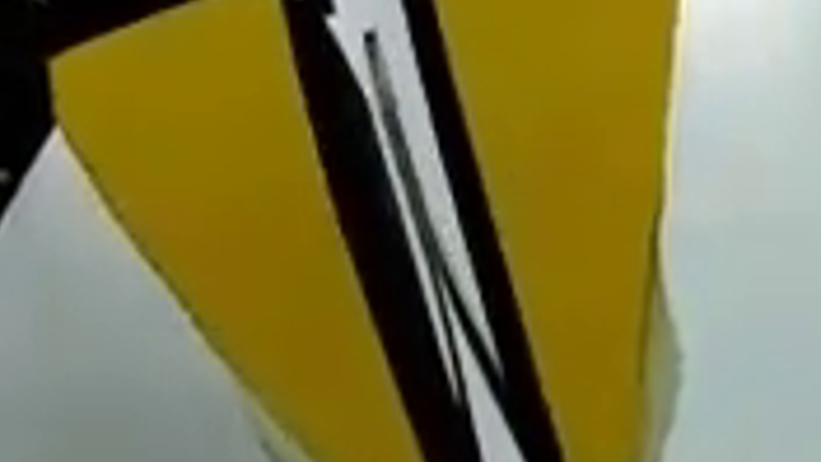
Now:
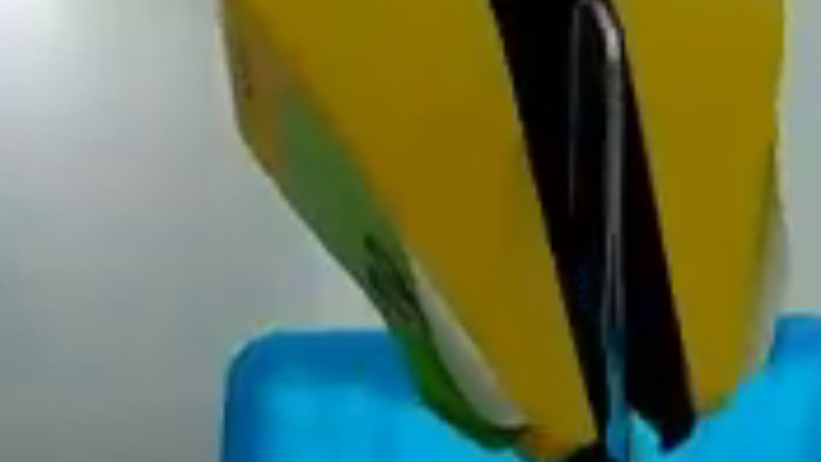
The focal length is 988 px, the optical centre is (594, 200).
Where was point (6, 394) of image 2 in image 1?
hidden
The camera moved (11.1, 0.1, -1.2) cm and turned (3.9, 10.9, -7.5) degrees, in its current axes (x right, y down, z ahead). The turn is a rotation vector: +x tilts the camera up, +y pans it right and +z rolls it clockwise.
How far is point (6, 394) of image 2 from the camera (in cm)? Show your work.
Same point in image 1: hidden, so can't triangulate
Estimated depth ≈ 20.9 cm
